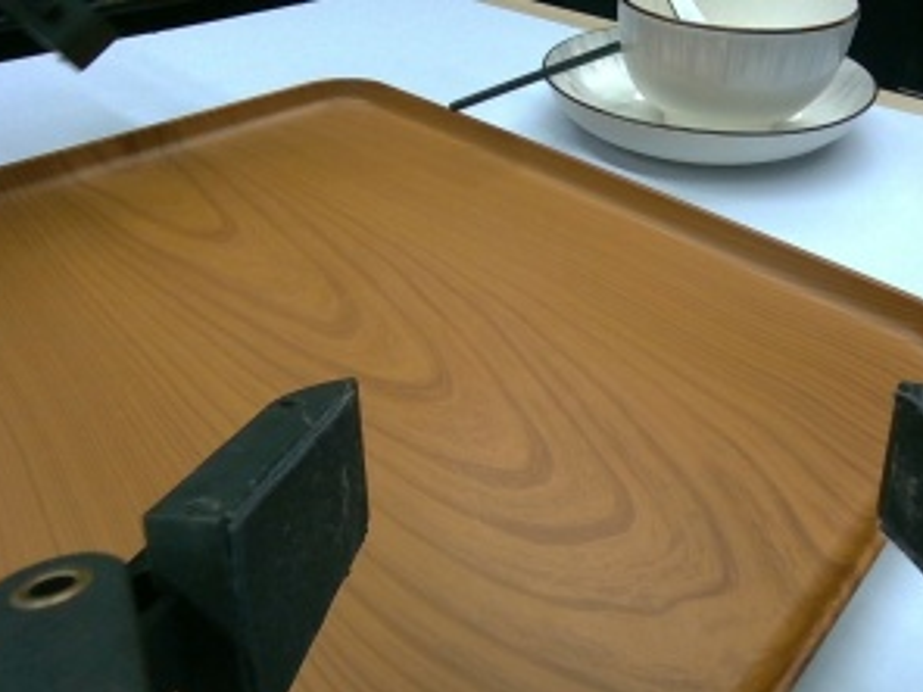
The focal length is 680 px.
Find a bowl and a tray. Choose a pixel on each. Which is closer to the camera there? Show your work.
Bowl: at (737, 70), depth ~ 29.9 cm
Tray: at (625, 366), depth ~ 22.5 cm
Compare the depths: 22.5 < 29.9
Closer to the camera: tray
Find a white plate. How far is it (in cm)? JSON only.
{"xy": [818, 123], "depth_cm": 31.7}
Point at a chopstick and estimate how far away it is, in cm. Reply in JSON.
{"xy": [475, 101], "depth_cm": 37.9}
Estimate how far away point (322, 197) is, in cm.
30.9
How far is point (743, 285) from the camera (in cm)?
26.3
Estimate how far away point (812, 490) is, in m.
0.188
